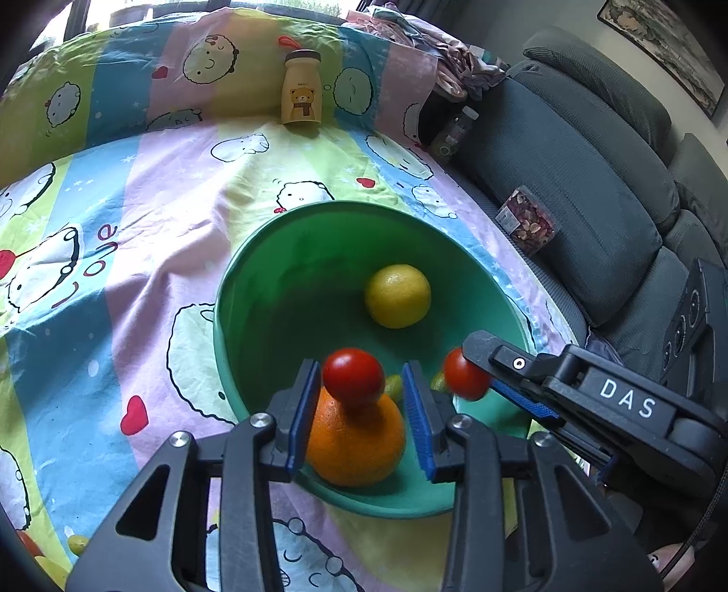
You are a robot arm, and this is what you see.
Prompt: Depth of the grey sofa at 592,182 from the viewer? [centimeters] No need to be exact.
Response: 45

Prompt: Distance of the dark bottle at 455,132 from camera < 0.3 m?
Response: nope

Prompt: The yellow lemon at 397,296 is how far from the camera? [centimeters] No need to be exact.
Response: 21

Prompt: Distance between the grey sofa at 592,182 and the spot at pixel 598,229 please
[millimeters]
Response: 119

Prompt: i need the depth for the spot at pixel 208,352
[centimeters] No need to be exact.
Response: 15

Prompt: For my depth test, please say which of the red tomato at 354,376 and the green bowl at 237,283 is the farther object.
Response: green bowl

